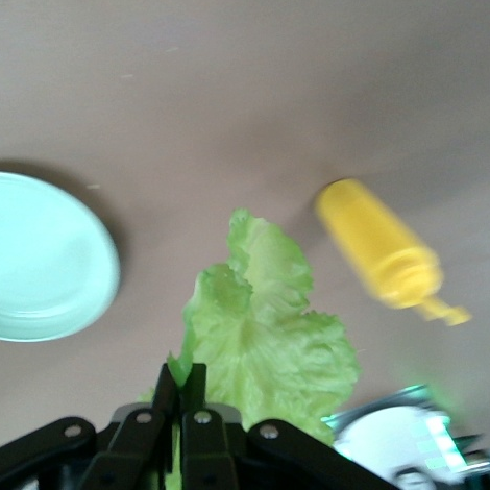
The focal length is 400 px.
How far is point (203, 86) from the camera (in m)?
0.341
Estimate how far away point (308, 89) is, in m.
0.351
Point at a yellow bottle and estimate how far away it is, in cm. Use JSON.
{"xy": [398, 270], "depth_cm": 28.7}
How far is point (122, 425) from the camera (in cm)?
11.4
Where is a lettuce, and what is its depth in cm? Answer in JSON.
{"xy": [279, 360], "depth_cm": 15.1}
